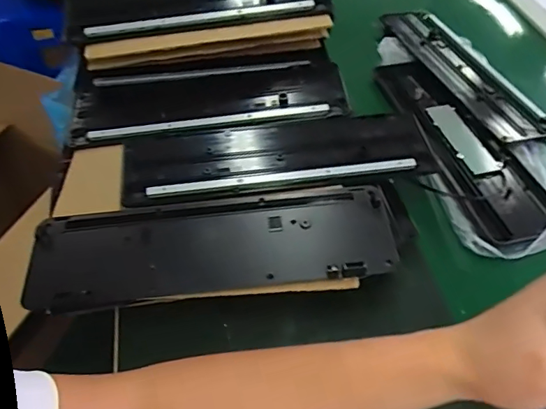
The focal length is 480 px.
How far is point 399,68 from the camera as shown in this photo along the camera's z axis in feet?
2.55

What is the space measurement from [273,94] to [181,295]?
312mm

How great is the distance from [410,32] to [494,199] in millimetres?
369

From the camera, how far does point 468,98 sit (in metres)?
0.72

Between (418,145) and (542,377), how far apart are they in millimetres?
343

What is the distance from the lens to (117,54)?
610mm

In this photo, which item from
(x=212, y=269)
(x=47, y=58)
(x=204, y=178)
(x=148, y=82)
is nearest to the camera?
(x=212, y=269)

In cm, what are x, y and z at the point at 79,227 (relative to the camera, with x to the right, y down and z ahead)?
(-20.2, 2.4, 50.1)

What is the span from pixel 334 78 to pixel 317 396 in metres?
0.44

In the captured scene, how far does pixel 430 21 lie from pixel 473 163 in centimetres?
35.1

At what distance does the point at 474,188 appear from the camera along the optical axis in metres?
0.61

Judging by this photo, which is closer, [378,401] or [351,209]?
[378,401]

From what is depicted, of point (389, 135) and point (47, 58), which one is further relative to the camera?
point (47, 58)

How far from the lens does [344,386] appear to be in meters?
0.32

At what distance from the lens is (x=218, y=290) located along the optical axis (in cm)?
45.2

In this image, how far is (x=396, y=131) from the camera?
1.879 ft

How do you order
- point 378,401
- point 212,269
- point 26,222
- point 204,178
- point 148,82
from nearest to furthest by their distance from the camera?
point 378,401, point 212,269, point 204,178, point 148,82, point 26,222

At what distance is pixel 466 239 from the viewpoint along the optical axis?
1.758 feet

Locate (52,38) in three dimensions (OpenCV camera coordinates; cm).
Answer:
(-59.1, -44.5, 128.4)

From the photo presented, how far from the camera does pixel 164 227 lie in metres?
0.50

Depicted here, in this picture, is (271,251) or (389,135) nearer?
(271,251)

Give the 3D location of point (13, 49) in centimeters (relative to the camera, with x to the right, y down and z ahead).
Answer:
(-71.1, -42.4, 131.4)

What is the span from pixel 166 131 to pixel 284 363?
350mm
